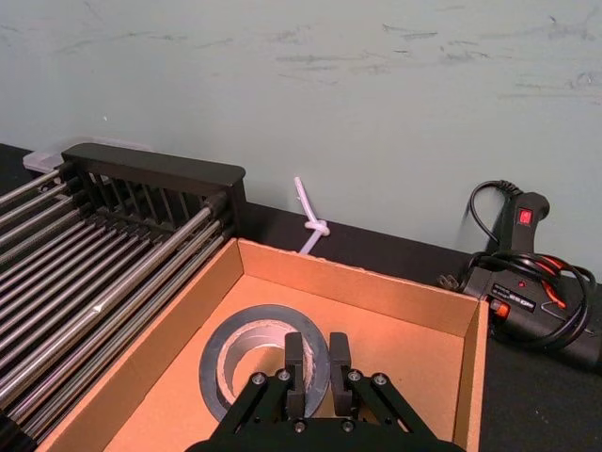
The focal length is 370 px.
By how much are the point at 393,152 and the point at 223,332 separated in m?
0.226

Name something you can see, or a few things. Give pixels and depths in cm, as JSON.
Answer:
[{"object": "silver tape", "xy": [246, 344], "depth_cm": 18.5}]

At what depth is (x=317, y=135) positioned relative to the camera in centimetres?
35.6

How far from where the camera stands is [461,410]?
21.3cm

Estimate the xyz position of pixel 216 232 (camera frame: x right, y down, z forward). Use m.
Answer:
(-0.072, 0.001, 0.308)

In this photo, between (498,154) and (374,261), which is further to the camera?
(374,261)

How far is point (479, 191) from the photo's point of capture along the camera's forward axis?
12.48 inches

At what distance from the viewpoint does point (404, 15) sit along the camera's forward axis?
0.267 meters

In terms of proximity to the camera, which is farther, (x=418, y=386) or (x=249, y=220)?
(x=249, y=220)

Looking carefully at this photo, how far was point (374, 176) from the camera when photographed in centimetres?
35.4

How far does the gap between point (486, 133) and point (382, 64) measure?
0.098 m

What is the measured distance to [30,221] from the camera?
355mm

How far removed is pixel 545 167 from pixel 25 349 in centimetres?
42.1

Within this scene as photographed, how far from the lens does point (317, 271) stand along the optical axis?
0.989 feet

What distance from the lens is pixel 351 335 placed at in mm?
282

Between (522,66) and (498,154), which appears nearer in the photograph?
(522,66)

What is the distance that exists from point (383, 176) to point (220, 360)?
0.238 meters

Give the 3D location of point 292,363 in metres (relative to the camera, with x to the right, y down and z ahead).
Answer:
(-0.005, 0.057, 0.158)
